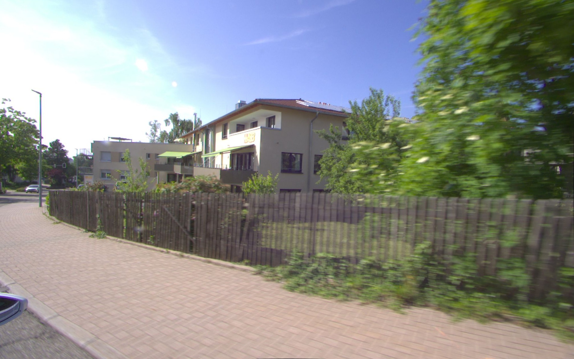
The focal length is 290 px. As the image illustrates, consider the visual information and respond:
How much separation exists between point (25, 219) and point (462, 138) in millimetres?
16814

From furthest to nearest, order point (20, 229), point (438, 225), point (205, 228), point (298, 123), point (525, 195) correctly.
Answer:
point (298, 123) > point (20, 229) > point (205, 228) > point (438, 225) > point (525, 195)

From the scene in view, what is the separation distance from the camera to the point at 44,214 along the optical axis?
14557mm

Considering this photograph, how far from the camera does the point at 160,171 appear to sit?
159ft

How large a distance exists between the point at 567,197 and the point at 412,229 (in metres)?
1.80

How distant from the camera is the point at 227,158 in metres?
30.7

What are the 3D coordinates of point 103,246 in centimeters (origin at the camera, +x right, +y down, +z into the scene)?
(-445, 143, 712)

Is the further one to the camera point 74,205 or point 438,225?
point 74,205

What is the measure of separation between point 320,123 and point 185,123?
50198 millimetres

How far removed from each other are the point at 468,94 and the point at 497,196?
4.26ft

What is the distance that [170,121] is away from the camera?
69.1m

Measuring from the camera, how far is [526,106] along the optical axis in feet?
9.94

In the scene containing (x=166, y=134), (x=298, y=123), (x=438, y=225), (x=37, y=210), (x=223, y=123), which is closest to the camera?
(x=438, y=225)

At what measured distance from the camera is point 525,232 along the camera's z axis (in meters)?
2.88

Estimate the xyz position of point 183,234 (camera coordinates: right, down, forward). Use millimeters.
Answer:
(-2212, 999, 6229)

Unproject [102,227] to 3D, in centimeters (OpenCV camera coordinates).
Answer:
(-544, 119, 862)

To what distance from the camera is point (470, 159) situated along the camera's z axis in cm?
420

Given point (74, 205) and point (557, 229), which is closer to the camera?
point (557, 229)

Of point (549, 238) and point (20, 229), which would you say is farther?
point (20, 229)

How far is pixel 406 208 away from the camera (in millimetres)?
3828

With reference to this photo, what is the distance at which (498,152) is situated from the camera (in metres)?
2.96

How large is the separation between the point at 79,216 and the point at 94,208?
1655mm

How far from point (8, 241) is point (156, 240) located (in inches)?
188
